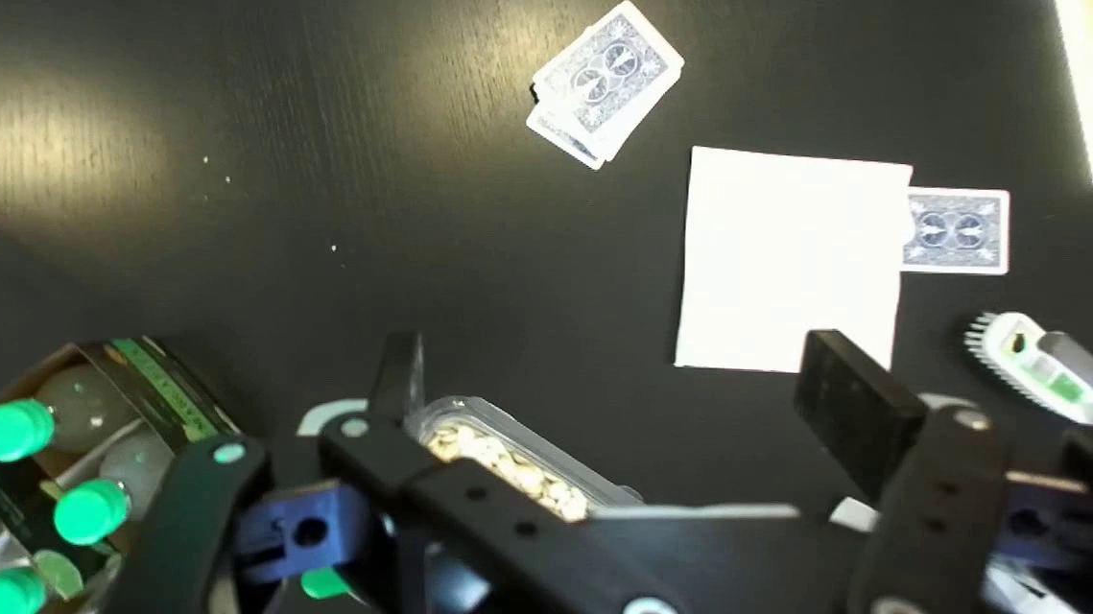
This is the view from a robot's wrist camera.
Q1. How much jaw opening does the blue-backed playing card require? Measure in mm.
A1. Around 77 mm

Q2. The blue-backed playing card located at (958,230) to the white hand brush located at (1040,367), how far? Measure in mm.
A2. Around 110 mm

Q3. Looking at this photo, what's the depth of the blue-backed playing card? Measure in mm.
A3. Around 526 mm

